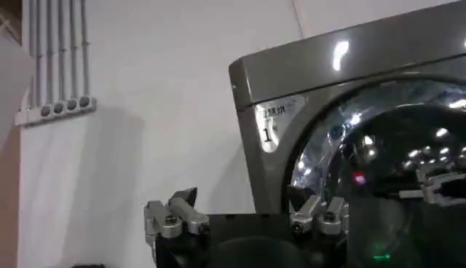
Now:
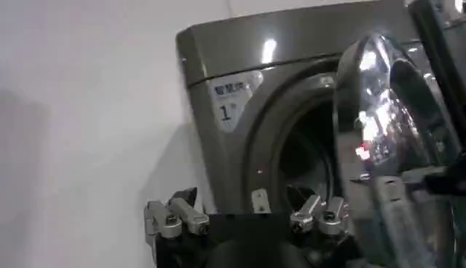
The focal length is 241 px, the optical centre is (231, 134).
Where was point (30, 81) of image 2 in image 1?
[133, 98]
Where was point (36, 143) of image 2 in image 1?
[135, 148]
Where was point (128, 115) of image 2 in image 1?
[202, 125]
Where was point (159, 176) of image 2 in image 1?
[227, 182]
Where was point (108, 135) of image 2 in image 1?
[186, 143]
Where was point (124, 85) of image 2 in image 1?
[200, 99]
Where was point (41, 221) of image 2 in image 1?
[137, 210]
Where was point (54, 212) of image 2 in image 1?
[145, 203]
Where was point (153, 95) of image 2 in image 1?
[224, 108]
